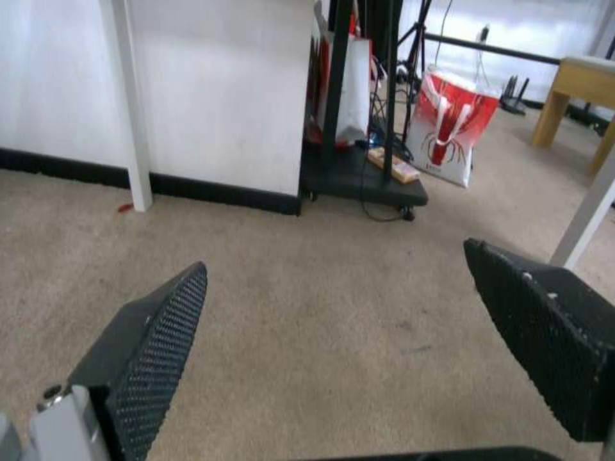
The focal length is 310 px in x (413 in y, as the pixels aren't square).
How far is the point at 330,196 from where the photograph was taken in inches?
41.95

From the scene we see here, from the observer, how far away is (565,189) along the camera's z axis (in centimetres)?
147.3

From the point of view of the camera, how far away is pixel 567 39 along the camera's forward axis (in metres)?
2.63

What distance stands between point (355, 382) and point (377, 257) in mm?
344

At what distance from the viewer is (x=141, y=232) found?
790 mm

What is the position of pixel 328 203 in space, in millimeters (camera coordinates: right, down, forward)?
(67, -83, 1027)

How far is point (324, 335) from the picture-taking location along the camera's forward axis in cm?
64.2

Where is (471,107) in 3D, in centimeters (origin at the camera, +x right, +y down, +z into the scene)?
(62.5, -37.5, 118.5)

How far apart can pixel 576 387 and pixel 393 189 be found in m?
0.96

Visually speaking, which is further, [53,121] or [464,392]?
[53,121]

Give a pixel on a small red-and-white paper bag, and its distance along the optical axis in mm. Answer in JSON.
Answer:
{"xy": [451, 128], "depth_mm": 1221}

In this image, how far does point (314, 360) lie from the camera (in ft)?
1.95

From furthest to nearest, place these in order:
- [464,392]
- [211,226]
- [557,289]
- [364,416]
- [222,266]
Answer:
1. [211,226]
2. [222,266]
3. [464,392]
4. [364,416]
5. [557,289]

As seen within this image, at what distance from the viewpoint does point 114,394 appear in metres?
0.07

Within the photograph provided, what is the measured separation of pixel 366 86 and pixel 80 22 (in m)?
0.80

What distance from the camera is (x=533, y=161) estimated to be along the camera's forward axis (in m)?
1.73

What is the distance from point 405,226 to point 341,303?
0.39m

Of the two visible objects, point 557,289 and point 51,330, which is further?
point 51,330
